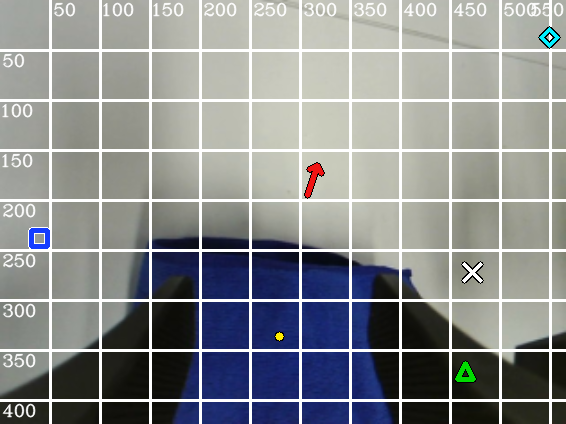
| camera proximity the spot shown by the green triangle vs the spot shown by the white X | The spot shown by the green triangle |
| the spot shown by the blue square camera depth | 212 millimetres |
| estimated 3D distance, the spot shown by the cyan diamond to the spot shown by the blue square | 473 millimetres |
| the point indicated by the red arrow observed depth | 293 millimetres |
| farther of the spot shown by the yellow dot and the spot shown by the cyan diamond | The spot shown by the cyan diamond |
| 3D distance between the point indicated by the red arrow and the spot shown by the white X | 170 millimetres |
